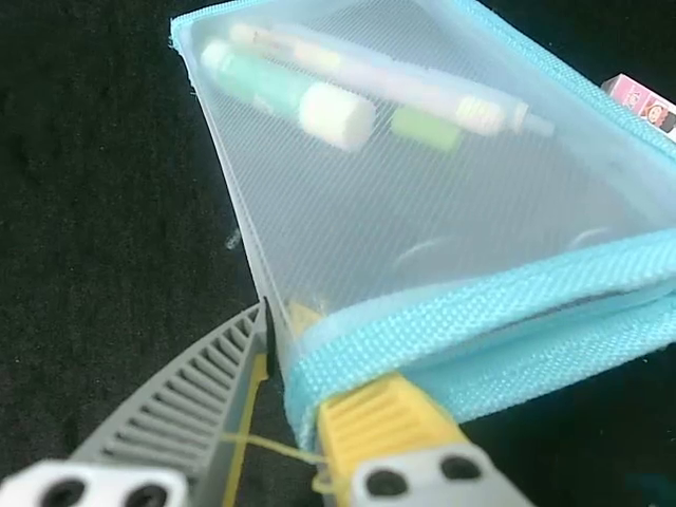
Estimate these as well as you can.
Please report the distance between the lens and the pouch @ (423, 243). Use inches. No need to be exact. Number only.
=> 7
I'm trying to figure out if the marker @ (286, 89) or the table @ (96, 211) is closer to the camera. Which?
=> marker
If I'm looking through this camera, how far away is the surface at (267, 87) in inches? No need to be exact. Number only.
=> 8
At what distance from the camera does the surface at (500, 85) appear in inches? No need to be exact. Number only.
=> 8
